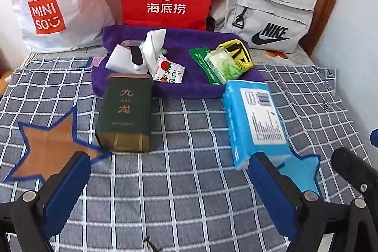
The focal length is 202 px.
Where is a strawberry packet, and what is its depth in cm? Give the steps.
Location: (170, 71)
Endpoints: (157, 67), (183, 75)
Span in pixels = √((183 - 157)² + (75 - 67)²) = 27 px
Actual span ≈ 5.5 cm
Depth = focal length · actual span / span in pixels = 202 · 5.5 / 27 = 41.1 cm
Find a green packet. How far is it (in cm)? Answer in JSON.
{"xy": [219, 65], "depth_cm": 40.9}
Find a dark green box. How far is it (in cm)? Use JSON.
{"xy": [124, 114], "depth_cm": 28.6}
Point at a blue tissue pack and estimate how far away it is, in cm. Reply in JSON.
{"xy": [255, 122], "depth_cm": 30.3}
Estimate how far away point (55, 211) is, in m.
0.065
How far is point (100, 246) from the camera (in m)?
0.208
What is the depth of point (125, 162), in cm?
29.9
